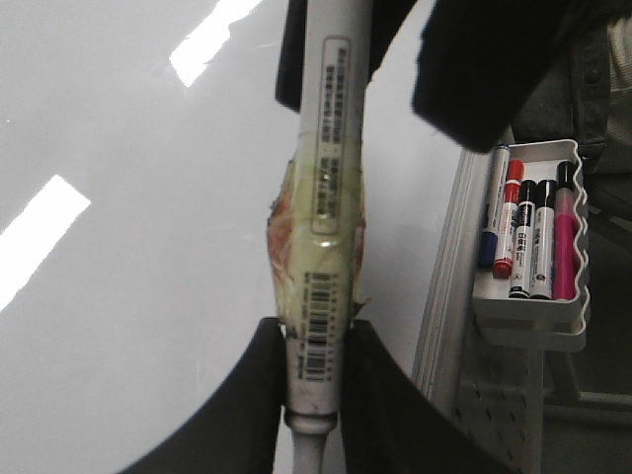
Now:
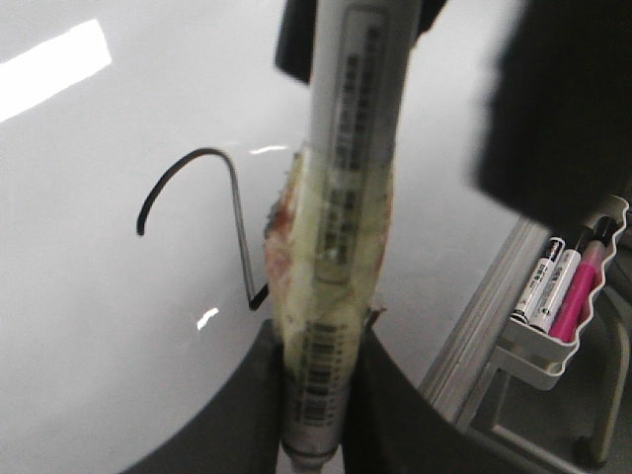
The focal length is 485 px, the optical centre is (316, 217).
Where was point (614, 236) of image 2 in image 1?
[575, 177]
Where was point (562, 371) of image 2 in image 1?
[584, 326]
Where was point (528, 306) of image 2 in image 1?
[523, 279]
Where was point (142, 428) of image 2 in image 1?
out of view
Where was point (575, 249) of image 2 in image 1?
[545, 205]
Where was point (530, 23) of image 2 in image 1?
moved
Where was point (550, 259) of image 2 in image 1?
[525, 225]
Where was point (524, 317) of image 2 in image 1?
[523, 291]
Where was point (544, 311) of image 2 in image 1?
[539, 277]
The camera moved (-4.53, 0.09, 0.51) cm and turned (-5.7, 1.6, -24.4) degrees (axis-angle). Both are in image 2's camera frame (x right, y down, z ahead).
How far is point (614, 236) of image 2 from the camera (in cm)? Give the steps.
Same point in image 1: (575, 177)
Lens distortion: small
With the camera's turn undone = (575, 177) rotated by (5.7, -1.6, 24.4) degrees = (562, 237)
Parallax in x = 562 − 614 = -52 px
Pixels from centre = 562 − 316 = 246 px
Depth = (focal length × move right − pixels from centre × move ahead) ÷ parallax = (485 × (-4.53) − 246 × 0.51) ÷ (-52) = (-2197.05 − 125.46) ÷ (-52) = -2322.51 ÷ (-52) = 44.7 cm
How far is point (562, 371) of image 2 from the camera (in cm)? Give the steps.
Same point in image 1: (584, 326)
Lens distortion: small
With the camera's turn undone = (584, 326) rotated by (5.7, -1.6, 24.4) degrees = (504, 370)
Parallax in x = 504 − 562 = -58 px
Pixels from centre = 504 − 316 = 188 px
Depth = (focal length × move right − pixels from centre × move ahead) ÷ parallax = (485 × (-4.53) − 188 × 0.51) ÷ (-58) = (-2197.05 − 95.88) ÷ (-58) = -2292.93 ÷ (-58) = 39.5 cm
